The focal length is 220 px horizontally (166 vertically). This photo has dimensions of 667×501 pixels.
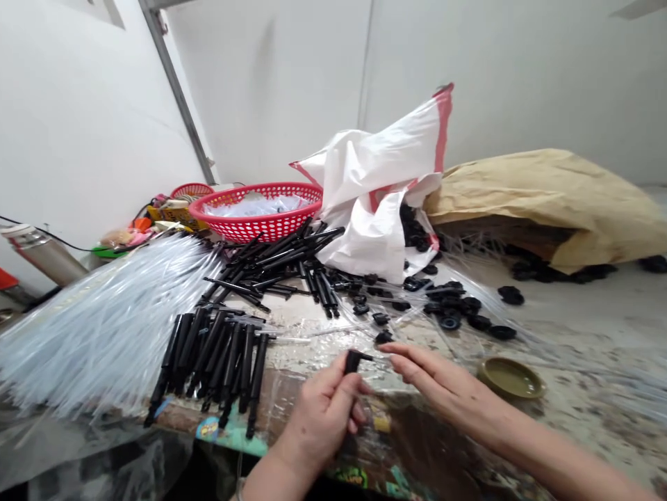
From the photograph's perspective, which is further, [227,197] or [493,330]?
[227,197]

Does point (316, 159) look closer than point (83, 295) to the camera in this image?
No

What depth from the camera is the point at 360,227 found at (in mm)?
462

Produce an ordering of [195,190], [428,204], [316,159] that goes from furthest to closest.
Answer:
1. [195,190]
2. [428,204]
3. [316,159]

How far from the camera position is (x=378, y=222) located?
44.7cm

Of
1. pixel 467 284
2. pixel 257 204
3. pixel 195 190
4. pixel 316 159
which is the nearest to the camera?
pixel 467 284

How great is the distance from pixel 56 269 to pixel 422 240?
84.8 cm

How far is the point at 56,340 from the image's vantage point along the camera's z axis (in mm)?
249

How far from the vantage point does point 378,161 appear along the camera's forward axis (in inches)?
20.46

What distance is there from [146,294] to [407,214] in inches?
26.95

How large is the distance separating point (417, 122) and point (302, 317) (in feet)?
1.845

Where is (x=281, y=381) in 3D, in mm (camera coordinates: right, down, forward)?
(-73, 247, 303)

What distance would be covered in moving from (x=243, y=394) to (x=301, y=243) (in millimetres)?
386

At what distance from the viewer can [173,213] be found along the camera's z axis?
0.699 meters

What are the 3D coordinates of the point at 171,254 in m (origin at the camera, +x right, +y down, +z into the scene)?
(-0.393, 0.013, 0.466)

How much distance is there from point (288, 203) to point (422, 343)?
0.607m

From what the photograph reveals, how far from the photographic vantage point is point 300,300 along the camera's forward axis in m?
0.451

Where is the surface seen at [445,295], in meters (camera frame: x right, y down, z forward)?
(0.204, 0.112, 0.482)

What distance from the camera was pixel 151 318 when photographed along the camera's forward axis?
0.340m

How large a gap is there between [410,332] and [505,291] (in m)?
0.237

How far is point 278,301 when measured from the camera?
17.45 inches

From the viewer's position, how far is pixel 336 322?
408 mm

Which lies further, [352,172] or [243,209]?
[243,209]
